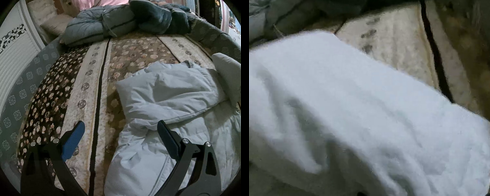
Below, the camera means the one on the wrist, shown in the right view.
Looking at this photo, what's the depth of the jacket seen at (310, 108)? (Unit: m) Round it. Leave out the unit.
0.11
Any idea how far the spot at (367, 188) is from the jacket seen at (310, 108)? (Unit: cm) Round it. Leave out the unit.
5
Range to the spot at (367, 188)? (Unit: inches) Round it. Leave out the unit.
4
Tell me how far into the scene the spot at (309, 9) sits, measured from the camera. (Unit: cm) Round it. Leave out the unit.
86
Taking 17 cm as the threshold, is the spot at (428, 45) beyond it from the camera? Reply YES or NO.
YES
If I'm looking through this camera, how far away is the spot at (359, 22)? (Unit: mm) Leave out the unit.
680
